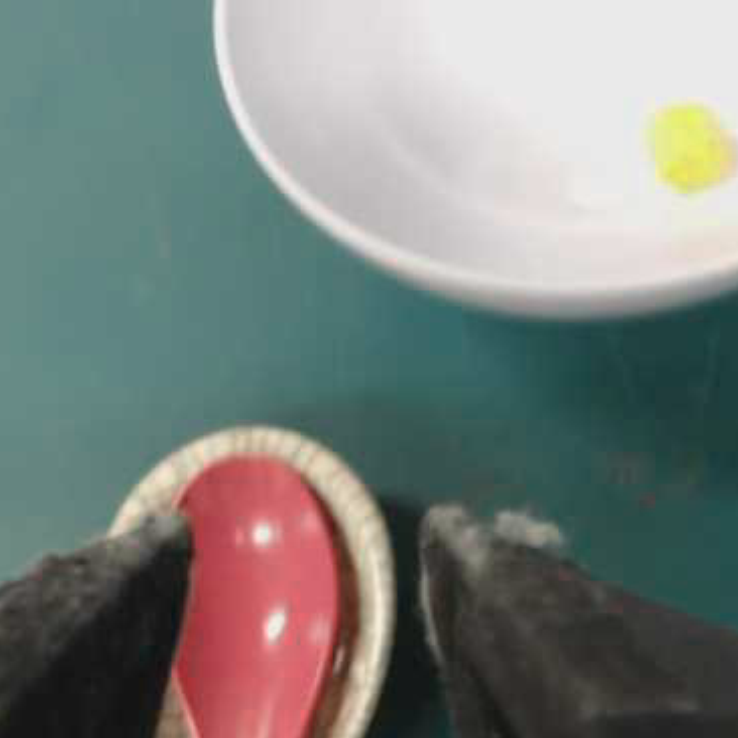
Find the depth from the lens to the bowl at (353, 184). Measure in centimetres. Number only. 27.2
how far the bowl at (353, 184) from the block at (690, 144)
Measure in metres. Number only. 0.076
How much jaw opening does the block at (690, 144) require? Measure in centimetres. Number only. 1.7
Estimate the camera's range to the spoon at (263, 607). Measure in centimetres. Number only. 26.3
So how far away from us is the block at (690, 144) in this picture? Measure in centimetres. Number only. 28.5
